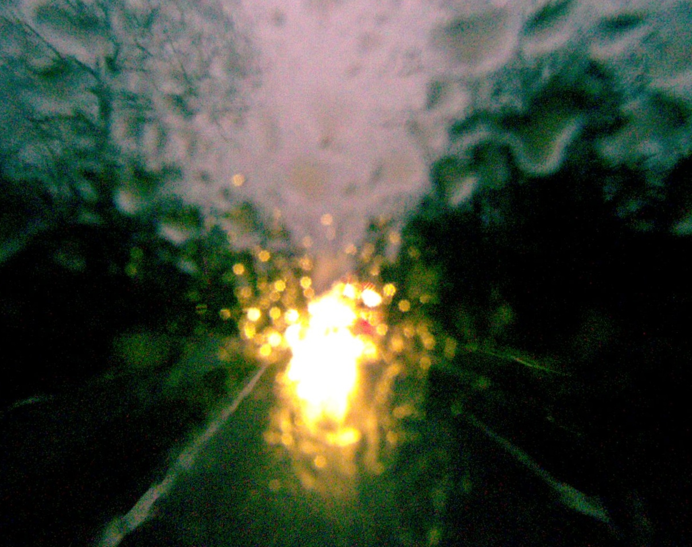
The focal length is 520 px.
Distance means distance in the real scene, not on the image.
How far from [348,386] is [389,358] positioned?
17.3ft

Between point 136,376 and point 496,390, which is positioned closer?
point 496,390

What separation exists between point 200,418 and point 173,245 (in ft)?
141

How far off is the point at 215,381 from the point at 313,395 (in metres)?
3.27

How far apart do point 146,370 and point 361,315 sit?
37409 millimetres

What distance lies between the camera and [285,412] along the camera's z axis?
7884 mm

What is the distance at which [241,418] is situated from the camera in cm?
756

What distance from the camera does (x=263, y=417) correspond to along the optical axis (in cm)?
766

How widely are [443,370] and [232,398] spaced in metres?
5.73

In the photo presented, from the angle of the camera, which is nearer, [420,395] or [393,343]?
[420,395]

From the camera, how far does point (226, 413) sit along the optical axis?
802cm

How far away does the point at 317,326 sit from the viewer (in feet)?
92.0

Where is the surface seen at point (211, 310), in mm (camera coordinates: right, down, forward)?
(-11348, 3141, 43464)

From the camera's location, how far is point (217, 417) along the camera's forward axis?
774 cm

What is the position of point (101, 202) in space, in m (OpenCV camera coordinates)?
(-16.03, -4.60, 33.96)

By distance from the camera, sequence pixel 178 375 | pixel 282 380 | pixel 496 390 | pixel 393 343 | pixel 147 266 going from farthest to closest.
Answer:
pixel 147 266
pixel 393 343
pixel 178 375
pixel 282 380
pixel 496 390

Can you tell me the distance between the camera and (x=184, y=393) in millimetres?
10363

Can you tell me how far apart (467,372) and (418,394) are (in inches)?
134

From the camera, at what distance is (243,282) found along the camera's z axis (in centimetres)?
6149

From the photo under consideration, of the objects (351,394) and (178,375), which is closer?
(351,394)

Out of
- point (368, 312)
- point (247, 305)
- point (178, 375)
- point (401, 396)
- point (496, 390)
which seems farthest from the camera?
point (247, 305)

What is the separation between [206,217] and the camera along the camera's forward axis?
45.8 meters

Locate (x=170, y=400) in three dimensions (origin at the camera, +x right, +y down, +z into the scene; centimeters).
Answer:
(-329, 238, 953)
